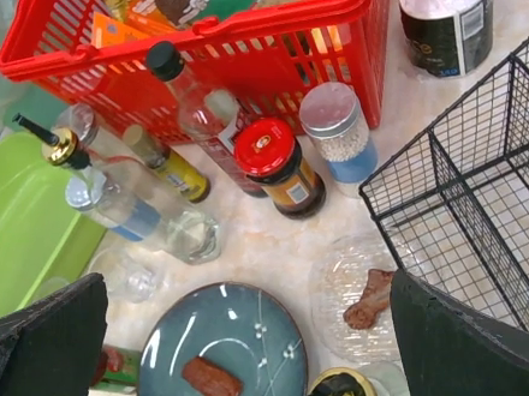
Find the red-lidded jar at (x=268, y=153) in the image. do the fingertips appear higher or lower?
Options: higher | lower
lower
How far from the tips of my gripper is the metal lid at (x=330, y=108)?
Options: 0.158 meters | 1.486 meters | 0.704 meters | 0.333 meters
0.333 meters
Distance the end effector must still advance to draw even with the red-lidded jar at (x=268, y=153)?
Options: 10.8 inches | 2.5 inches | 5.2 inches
10.8 inches
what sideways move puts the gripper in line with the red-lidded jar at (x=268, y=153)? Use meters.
0.011 meters to the right.
